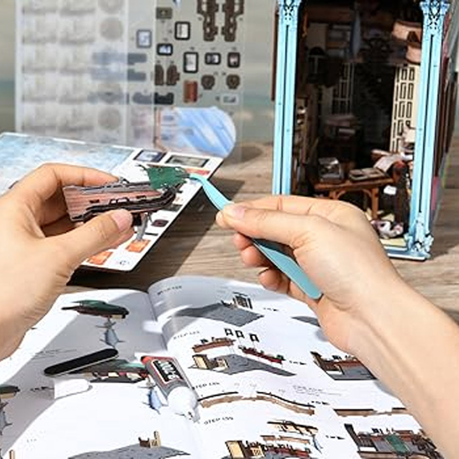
depth from camera for the glue tube
Answer in a sentence. The range from the camera to the glue tube is 39 inches.
Actual length of the blue tweezers, please. Answer in a sentence. In real life, the blue tweezers is about 4 inches long.
If I'm looking through this camera, how far away is the blue tweezers? Answer in a sentence. From the lens, the blue tweezers is about 39 inches away.
